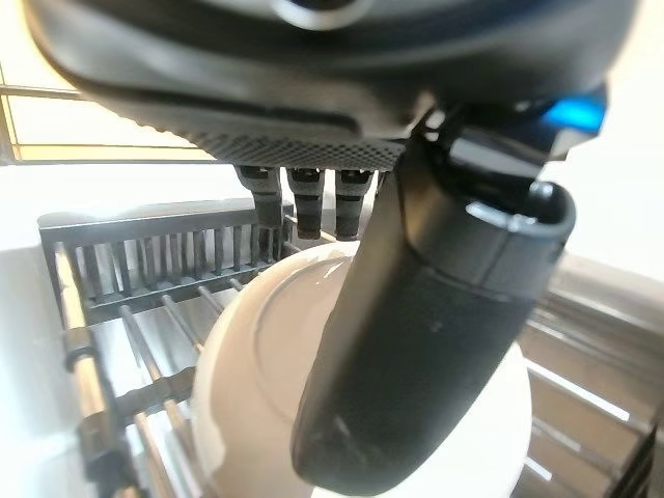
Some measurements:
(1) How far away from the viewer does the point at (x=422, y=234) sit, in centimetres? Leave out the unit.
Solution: 4.9
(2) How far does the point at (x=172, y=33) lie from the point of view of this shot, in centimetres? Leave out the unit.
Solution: 4.0
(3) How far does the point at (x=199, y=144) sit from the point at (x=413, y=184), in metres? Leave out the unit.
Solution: 0.046
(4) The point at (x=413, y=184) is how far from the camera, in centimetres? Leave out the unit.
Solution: 5.1
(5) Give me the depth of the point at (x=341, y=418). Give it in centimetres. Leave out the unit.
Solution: 7.1
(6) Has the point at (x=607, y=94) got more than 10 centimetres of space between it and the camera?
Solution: no
